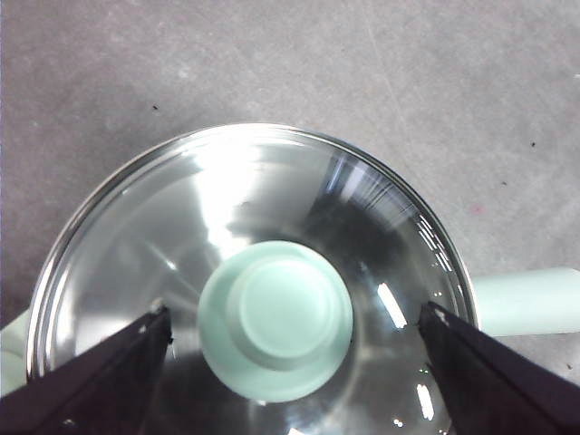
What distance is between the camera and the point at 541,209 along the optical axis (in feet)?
1.148

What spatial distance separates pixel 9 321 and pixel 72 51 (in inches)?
8.31

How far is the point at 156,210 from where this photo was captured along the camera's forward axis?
0.515 feet

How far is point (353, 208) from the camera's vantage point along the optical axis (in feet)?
0.572

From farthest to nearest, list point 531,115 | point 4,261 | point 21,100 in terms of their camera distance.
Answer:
point 531,115 > point 21,100 > point 4,261

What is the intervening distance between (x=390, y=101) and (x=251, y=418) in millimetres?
291

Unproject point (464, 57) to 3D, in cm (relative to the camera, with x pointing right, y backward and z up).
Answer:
(15.8, -38.9, 15.1)

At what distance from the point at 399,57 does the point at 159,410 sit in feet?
1.140

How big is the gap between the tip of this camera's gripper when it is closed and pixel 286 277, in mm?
18

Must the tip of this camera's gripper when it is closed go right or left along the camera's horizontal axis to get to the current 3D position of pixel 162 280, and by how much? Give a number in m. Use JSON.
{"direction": "left", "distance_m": 0.052}

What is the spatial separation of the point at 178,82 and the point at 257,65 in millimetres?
68

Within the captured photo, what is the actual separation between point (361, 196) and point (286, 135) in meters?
0.040

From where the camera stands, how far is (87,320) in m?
0.145

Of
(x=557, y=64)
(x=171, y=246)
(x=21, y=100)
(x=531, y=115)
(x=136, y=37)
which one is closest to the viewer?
(x=171, y=246)

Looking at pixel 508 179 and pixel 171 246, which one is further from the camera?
pixel 508 179

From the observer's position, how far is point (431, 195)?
1.114ft

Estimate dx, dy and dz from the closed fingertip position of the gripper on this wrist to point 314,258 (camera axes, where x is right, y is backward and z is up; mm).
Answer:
(4, -2, 17)

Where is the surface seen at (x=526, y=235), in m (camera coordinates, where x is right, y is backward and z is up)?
(0.189, -0.341, -0.014)

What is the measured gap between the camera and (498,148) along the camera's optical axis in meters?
0.363

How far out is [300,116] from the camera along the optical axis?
344 millimetres

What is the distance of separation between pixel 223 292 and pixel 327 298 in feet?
0.109

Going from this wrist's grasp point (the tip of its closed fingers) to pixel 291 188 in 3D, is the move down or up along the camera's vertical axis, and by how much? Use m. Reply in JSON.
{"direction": "up", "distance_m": 0.042}

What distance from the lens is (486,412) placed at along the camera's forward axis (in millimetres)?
87

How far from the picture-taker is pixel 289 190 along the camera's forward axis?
172 mm

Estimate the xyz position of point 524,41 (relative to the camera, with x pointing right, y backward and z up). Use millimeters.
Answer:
(224, -407, 174)

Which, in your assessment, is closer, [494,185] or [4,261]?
[4,261]

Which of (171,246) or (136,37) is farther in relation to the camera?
(136,37)
